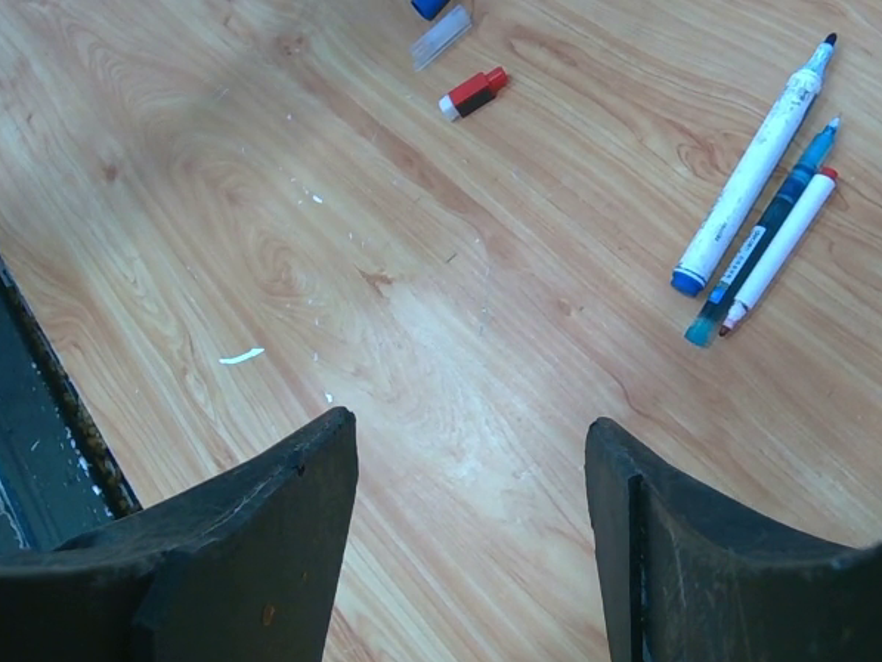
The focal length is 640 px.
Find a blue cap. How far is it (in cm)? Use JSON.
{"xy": [686, 281], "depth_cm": 28.5}
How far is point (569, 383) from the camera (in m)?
0.31
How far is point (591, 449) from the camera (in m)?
0.14
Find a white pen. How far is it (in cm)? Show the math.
Location: (820, 188)
Edge pixels: (722, 334), (832, 170)
Size in pixels = sqrt((832 - 722)^2 + (334 - 170)^2) = 197 px
Real size ≈ 8.8 cm
Depth = focal length * real size / size in pixels = 640 * 8.8 / 197 = 28.6 cm
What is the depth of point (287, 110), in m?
0.42
